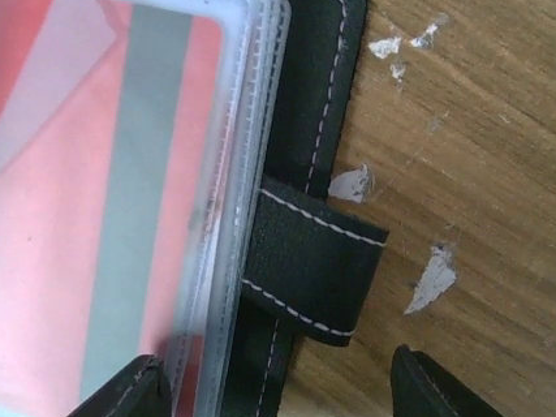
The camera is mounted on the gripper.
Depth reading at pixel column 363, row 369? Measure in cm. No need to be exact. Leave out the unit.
10
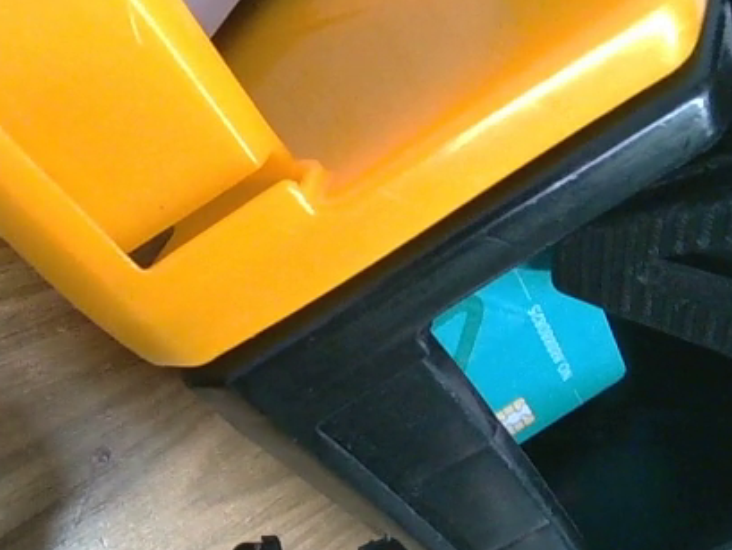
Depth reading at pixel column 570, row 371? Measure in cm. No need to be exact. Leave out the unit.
15
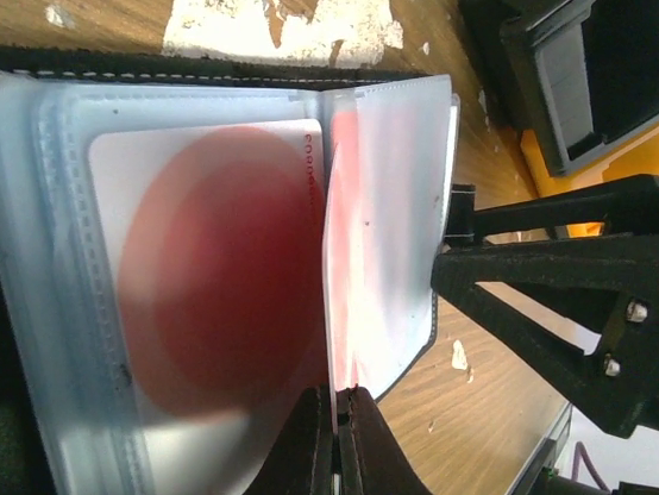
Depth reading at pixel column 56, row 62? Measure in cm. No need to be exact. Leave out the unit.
7
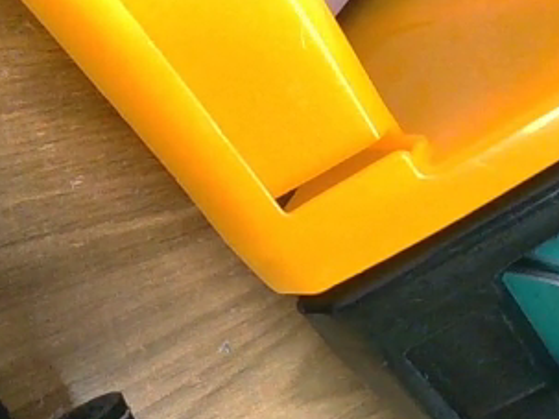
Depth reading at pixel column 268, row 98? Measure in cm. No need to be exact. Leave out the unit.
9
